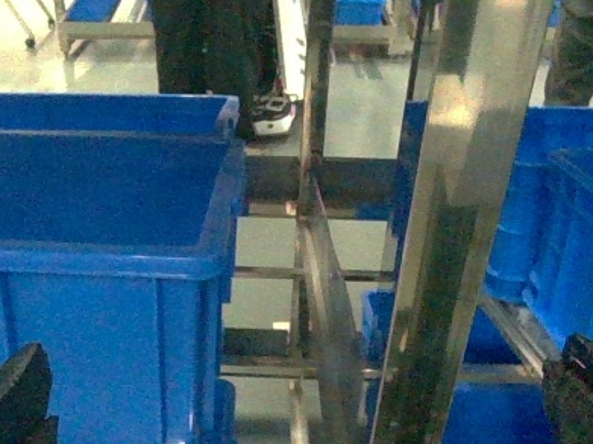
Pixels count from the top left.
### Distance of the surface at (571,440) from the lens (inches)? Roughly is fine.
4 inches

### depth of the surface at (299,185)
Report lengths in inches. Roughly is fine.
43 inches

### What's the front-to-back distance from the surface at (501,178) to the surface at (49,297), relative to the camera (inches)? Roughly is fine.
5 inches

